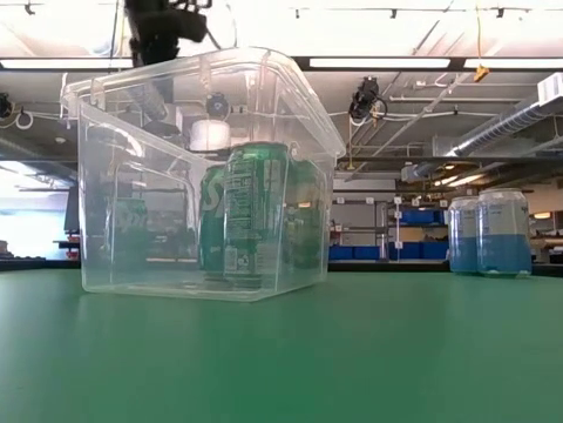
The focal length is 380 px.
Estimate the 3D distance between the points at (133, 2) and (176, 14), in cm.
8.8
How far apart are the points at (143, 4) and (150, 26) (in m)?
0.082
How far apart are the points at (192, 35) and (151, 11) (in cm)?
7.1
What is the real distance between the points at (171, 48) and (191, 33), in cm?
5.4
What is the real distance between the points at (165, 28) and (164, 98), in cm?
11.3
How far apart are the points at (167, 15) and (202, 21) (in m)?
0.095
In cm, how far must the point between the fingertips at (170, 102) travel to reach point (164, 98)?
1.3
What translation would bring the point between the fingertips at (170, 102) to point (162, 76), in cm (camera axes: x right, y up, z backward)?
-0.7, 3.1, 2.3
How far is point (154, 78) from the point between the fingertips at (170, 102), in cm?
4.3
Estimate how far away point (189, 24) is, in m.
0.555
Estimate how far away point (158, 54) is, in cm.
53.6
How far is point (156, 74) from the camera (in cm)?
55.4
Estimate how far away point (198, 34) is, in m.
0.574
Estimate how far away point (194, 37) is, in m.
0.586
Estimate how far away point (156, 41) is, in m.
0.529
